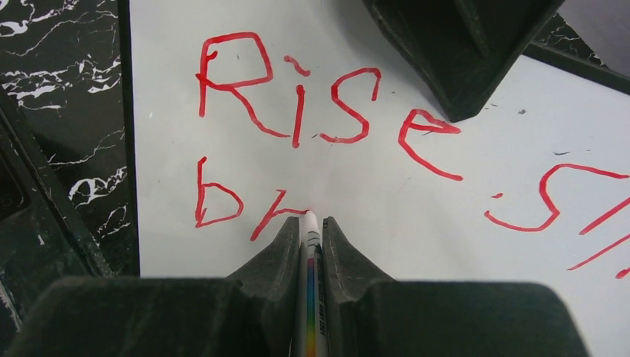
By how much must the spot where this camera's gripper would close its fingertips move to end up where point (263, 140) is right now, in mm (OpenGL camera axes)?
(-21, 40, -26)

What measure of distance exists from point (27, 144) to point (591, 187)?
0.476 m

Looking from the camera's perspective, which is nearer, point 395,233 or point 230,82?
point 230,82

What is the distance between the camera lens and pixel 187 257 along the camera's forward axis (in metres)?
0.238

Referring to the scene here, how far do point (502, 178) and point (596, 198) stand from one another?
49mm

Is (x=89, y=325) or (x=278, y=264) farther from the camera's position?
(x=278, y=264)

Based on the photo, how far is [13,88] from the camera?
346 mm

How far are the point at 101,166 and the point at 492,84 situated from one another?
365 millimetres

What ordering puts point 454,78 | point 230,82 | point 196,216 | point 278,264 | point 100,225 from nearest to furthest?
point 278,264, point 454,78, point 230,82, point 196,216, point 100,225

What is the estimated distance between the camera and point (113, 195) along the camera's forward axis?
332 millimetres

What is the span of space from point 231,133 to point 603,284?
241 millimetres

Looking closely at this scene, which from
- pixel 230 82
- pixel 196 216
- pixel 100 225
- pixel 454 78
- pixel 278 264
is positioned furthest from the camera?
pixel 100 225

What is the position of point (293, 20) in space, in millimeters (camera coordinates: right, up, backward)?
(-10, 70, -139)

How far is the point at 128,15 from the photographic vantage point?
14.6 centimetres

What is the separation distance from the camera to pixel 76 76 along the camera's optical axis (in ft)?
1.180

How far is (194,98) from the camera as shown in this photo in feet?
0.546

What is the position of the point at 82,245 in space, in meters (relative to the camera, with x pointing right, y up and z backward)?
(-0.232, -0.064, -0.317)

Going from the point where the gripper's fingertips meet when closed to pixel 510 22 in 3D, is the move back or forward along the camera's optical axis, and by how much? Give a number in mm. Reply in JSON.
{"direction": "back", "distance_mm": 41}

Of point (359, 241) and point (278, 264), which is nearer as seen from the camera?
point (278, 264)

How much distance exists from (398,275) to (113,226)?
0.284m

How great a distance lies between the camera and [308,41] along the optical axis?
0.143 m

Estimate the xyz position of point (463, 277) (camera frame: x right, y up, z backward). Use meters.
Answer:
(0.096, -0.062, -0.206)

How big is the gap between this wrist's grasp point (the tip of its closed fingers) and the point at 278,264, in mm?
61

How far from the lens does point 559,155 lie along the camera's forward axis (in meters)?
0.154

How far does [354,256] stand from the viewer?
96mm

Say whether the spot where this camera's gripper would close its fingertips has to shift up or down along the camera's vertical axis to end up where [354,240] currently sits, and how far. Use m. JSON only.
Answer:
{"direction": "down", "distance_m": 0.020}

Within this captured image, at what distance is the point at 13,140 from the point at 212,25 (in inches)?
13.00
